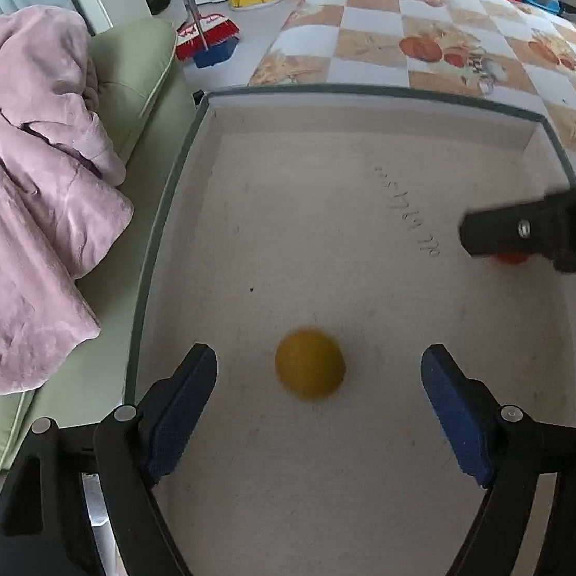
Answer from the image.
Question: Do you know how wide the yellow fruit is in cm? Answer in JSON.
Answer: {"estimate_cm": 2.8}

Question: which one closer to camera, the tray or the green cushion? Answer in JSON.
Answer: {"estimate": "tray"}

